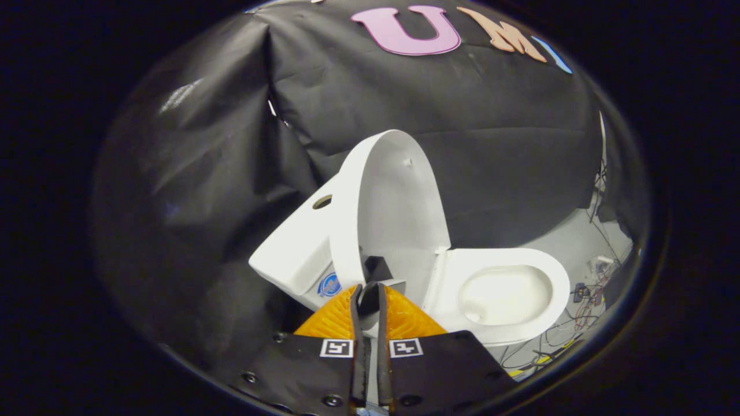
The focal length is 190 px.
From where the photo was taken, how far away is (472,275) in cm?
42.2

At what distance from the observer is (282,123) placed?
457 millimetres

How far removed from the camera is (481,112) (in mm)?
448

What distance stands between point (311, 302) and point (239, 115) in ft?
1.45

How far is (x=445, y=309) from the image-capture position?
35.0 centimetres

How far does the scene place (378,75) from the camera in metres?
0.41

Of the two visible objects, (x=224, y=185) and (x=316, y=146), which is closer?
(x=224, y=185)

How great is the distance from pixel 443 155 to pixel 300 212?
0.49 meters

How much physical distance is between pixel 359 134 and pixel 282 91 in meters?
0.31

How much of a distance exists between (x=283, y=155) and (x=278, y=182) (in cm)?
10.4

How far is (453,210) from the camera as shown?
691 mm

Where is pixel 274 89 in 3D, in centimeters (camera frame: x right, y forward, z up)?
(-31.0, 39.1, 44.6)

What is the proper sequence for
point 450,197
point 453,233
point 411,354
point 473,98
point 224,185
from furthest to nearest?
point 453,233 > point 450,197 > point 473,98 > point 224,185 > point 411,354

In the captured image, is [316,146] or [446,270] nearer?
[446,270]

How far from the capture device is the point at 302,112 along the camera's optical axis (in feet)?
1.53

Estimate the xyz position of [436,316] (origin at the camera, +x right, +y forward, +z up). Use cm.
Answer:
(13.5, 34.1, -25.1)

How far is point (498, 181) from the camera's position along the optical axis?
1.929ft

